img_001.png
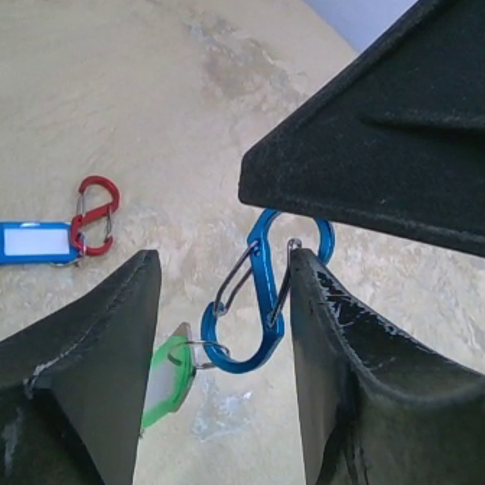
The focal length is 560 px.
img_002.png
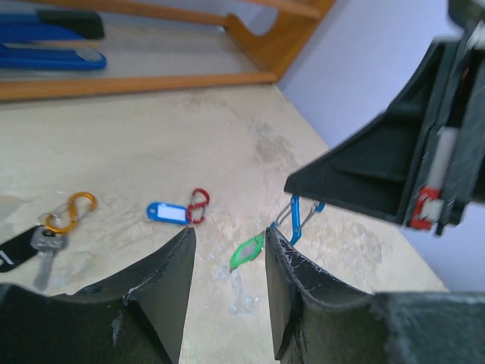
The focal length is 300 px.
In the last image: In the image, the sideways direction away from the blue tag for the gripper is right.
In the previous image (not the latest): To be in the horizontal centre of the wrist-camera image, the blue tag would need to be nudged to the right.
